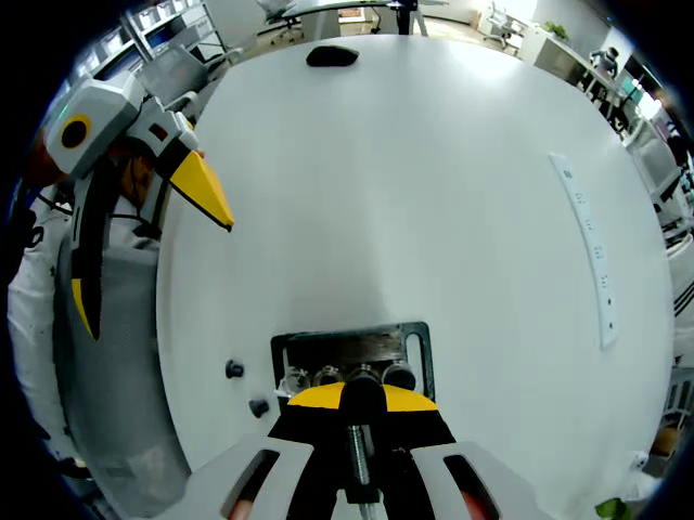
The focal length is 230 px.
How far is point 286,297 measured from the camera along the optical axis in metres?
0.201

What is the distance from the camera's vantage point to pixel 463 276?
0.196m

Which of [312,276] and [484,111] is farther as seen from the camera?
[484,111]

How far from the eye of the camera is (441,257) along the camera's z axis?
20.1 cm

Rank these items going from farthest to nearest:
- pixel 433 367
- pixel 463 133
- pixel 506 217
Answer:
pixel 463 133 → pixel 506 217 → pixel 433 367

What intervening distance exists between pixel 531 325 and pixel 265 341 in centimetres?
26.2

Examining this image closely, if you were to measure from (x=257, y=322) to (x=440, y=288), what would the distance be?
0.170 meters

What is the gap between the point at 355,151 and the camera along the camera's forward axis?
0.230 m

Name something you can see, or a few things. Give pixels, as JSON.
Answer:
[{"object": "dark stopper", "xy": [364, 390]}]

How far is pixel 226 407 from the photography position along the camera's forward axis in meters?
0.181

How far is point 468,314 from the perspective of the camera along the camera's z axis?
189 millimetres

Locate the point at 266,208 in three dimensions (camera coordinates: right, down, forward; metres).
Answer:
(-0.096, -0.072, 0.220)

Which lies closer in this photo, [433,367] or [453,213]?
[433,367]

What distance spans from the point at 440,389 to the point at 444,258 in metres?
0.119

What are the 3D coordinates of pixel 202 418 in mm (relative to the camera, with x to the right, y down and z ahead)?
(-175, 159, 179)

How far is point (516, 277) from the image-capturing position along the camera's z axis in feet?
0.633

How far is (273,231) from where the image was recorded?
0.215 metres
